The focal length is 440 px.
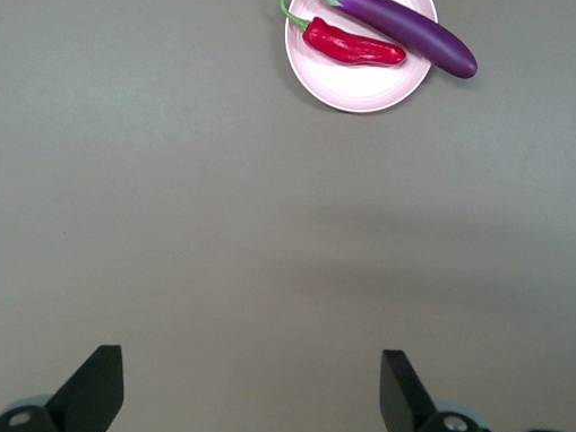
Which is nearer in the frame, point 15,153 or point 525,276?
point 15,153

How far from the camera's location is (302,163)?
60.9 centimetres

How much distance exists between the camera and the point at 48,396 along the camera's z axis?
2.098ft

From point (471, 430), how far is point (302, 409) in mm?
609

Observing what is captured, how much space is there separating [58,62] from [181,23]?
175 mm

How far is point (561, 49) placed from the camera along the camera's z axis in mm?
600

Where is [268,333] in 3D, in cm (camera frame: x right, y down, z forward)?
(-2.8, 17.1, 64.3)

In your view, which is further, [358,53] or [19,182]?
[19,182]

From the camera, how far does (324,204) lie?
0.618 m

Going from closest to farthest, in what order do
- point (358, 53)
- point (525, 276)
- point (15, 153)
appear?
point (358, 53)
point (15, 153)
point (525, 276)

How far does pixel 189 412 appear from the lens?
65.6cm

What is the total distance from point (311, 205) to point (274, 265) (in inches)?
3.97

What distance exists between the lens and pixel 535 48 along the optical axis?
1.964 ft

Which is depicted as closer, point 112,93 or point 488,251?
point 112,93

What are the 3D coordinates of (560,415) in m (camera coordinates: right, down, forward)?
(0.418, 0.306, 0.678)

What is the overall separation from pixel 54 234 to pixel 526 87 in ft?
2.265

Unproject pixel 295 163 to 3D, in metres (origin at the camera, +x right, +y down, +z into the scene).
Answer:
(0.011, -0.073, 0.609)

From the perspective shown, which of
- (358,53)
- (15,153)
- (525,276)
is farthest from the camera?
(525,276)

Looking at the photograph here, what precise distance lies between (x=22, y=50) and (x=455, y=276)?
2.225 ft

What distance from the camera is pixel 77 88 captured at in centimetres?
58.3

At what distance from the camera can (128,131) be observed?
1.948 feet

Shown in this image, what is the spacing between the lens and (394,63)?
1.862 ft

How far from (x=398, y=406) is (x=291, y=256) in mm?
501
